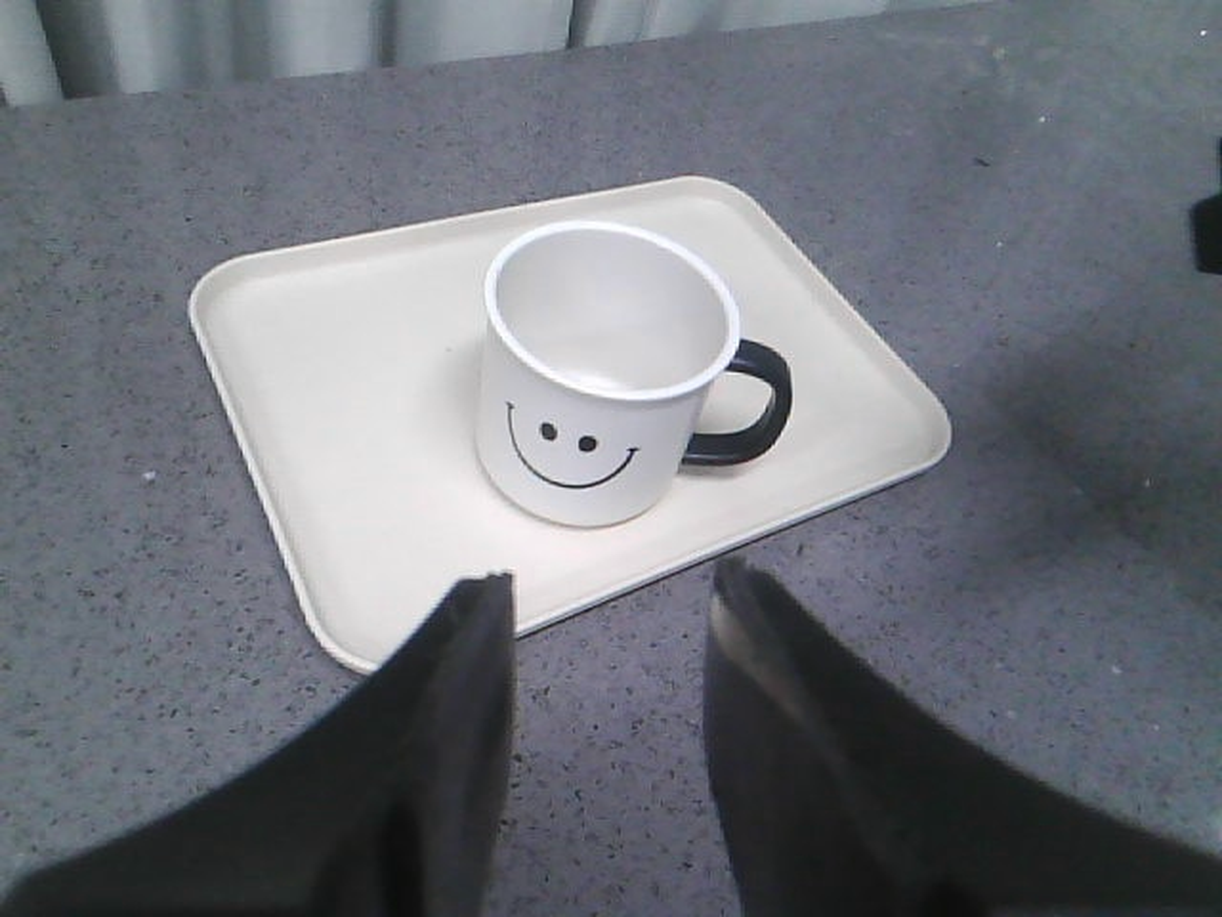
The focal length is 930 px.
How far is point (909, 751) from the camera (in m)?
0.075
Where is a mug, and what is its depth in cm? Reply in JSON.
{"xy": [613, 325], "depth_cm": 38.8}
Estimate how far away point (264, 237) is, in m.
0.454
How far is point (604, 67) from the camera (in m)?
0.628
